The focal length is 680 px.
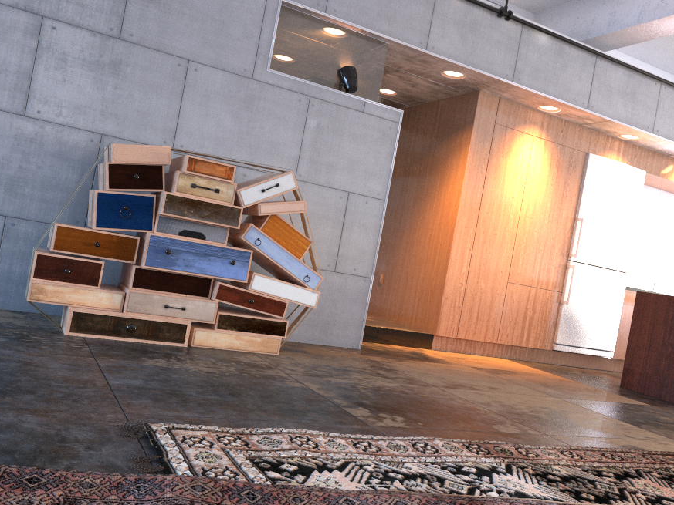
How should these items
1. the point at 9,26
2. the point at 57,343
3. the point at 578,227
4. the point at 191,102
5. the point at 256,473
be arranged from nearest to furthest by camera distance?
the point at 256,473 < the point at 57,343 < the point at 9,26 < the point at 191,102 < the point at 578,227

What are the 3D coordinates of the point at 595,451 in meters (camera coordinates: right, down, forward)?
(1.30, 1.00, 3.35)

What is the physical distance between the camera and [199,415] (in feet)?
9.38

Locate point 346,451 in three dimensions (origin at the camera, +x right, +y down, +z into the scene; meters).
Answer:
(0.04, 0.76, 2.60)

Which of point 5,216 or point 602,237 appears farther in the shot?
point 602,237

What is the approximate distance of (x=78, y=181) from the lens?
16.3 ft

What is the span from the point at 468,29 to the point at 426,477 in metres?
4.86

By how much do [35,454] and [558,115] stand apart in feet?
21.4

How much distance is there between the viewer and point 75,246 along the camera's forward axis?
4.35 m

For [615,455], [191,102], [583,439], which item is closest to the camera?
[615,455]

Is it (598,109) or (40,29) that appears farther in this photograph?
(598,109)

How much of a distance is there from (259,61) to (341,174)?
113 cm

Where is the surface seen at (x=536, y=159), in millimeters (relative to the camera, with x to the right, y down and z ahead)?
(2160, -1006, 7321)

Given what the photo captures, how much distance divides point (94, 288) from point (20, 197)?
3.29 ft

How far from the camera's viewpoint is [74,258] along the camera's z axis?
14.3ft

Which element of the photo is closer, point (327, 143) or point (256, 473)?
point (256, 473)

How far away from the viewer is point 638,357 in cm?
644

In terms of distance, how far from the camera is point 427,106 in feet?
25.7

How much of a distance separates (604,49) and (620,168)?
1392mm

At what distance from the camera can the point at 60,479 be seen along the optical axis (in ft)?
6.02

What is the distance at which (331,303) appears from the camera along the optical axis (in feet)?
19.2

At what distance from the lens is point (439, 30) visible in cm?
614

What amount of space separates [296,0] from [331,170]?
1.39 meters
